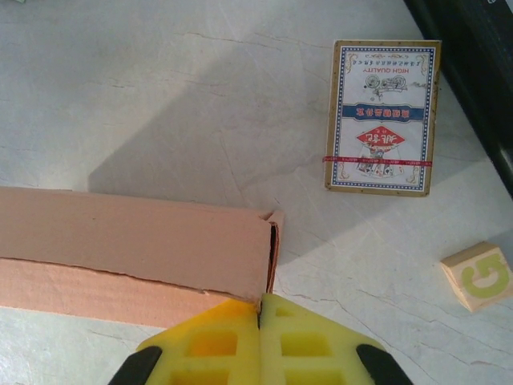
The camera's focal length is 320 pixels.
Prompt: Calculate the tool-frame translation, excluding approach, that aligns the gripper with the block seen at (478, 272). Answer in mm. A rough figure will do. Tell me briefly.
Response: Go 128 mm to the right and 48 mm down.

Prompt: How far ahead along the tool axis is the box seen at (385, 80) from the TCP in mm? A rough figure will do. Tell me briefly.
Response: I'd say 120 mm.

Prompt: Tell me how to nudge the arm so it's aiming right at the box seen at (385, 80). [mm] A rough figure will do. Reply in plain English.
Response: 74 mm to the right and 51 mm up in the gripper's own frame.

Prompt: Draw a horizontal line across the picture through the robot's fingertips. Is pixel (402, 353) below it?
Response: Yes.

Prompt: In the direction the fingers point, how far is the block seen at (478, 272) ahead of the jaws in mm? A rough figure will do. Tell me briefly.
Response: Around 74 mm to go.

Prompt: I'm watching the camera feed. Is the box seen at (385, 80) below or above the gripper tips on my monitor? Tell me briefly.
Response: In the 2D image, the box seen at (385, 80) is above the gripper tips.

